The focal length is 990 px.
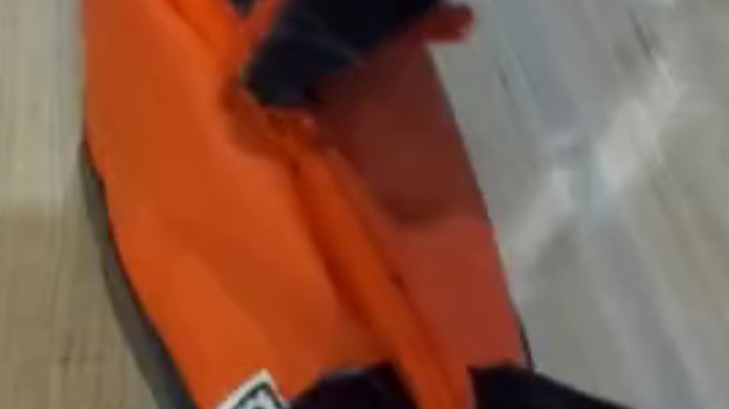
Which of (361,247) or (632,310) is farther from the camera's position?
(632,310)

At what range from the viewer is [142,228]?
230mm

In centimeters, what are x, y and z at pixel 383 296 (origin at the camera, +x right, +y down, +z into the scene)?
(0.4, 1.8, 19.6)

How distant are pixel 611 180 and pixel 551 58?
0.196 ft

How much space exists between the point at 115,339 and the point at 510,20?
8.18 inches

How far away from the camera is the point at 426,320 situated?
7.67 inches

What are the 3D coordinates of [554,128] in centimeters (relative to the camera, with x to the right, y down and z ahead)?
(6.5, -2.6, 36.7)

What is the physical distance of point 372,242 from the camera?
0.650 ft

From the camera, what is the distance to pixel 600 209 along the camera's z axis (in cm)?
34.6

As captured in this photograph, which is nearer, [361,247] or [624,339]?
[361,247]

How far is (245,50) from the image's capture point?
0.215 metres

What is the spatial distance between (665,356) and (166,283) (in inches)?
6.44

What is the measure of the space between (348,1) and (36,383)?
14.4 centimetres

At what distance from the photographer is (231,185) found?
0.211 metres

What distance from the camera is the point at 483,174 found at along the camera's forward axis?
1.134ft

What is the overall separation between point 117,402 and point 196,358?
0.056 m

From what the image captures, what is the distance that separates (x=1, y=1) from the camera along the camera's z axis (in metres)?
0.352

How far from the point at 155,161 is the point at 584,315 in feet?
0.498

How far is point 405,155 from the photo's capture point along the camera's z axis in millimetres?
214

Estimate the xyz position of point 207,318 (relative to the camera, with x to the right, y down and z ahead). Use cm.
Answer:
(-3.5, 2.5, 21.5)
